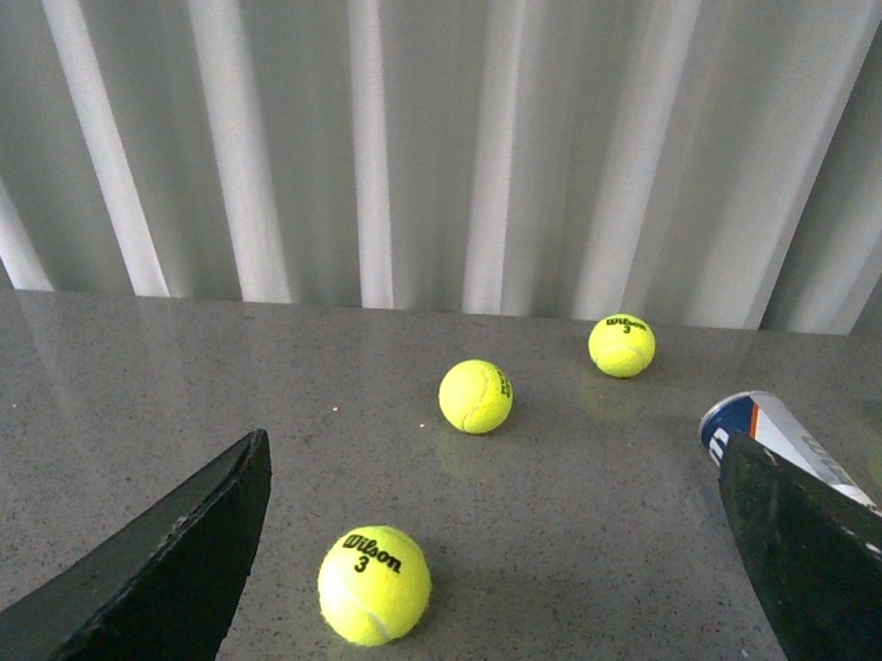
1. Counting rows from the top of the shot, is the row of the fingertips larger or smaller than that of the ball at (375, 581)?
smaller
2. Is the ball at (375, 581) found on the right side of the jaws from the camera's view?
no
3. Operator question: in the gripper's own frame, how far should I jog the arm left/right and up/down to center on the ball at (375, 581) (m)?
left: 0.05, down: 0.21
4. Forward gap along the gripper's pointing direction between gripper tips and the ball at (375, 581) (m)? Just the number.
0.12
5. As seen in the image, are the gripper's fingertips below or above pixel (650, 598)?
above
